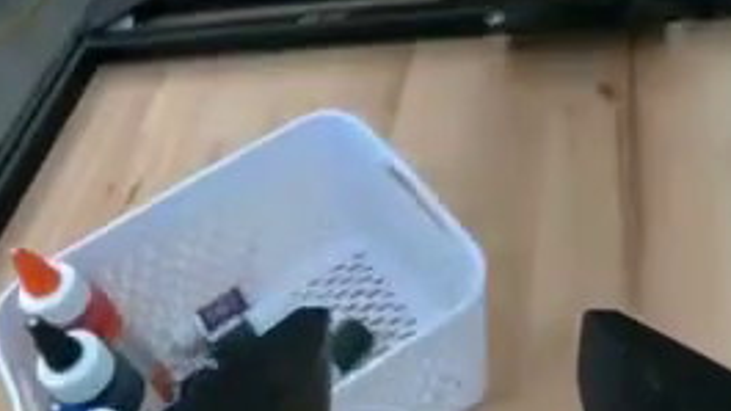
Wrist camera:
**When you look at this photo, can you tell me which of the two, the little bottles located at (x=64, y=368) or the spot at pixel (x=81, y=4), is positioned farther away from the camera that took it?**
spot at pixel (x=81, y=4)

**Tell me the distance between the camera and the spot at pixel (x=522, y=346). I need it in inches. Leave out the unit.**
16.6

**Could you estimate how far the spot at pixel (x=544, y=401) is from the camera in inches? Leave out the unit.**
15.8

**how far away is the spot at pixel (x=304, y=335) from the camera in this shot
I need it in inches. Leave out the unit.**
3.9

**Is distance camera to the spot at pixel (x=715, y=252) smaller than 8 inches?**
No

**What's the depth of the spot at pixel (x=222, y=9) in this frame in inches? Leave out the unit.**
26.3

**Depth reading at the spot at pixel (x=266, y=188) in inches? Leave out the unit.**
17.5

